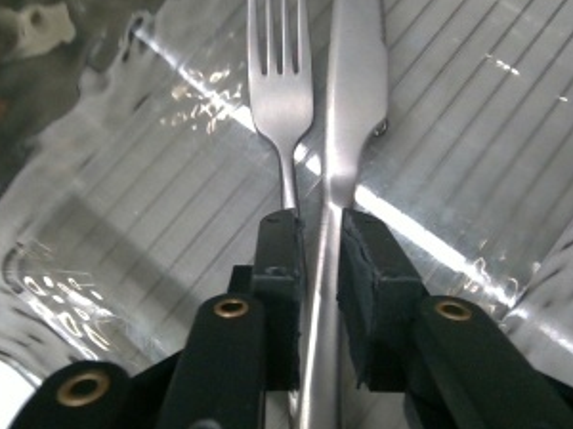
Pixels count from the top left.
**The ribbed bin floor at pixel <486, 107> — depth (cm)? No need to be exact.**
16 cm

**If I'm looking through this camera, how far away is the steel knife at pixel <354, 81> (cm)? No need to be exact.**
15 cm

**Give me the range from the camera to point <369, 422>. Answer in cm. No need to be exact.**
13 cm

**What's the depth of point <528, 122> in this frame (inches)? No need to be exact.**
6 in

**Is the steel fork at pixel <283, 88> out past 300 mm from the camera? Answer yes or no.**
no

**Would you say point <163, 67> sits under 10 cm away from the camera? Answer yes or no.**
no

